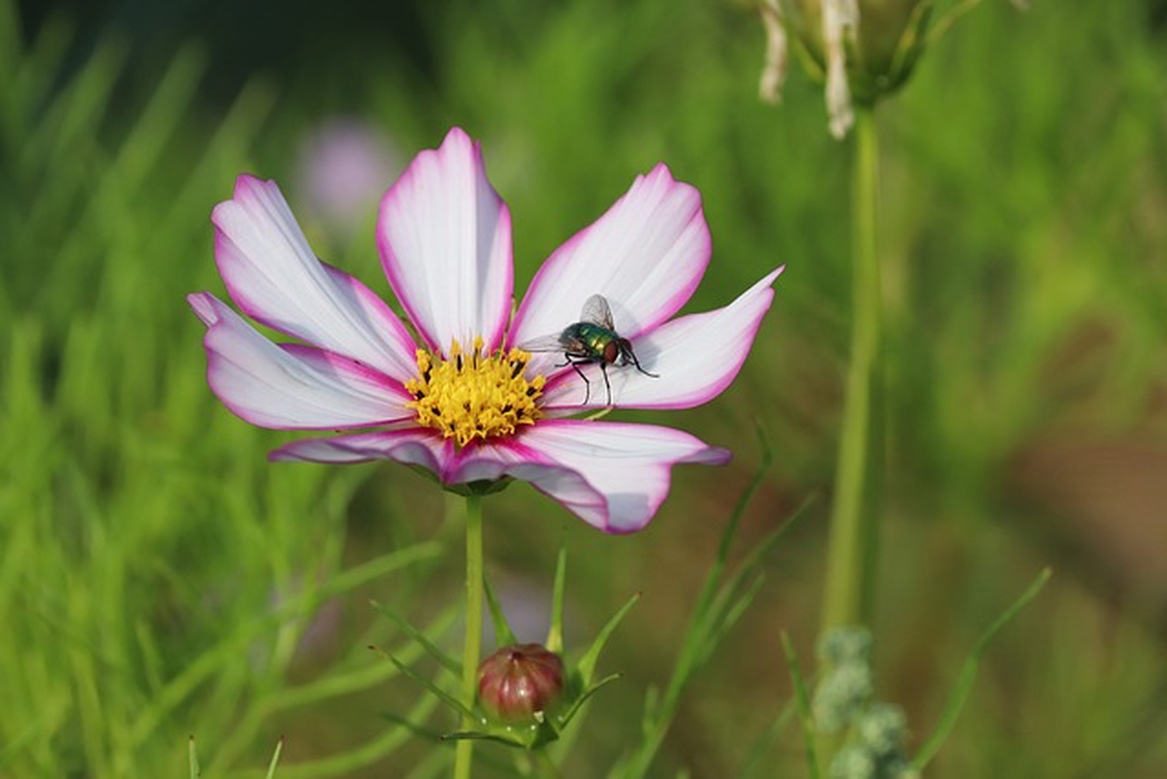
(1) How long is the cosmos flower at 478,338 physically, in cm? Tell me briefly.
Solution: Best guess, 5.8cm.
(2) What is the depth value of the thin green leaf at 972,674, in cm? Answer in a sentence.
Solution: The thin green leaf at 972,674 sits about 27.4cm away.
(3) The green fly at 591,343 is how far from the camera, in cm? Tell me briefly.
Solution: Close to 27.9cm.
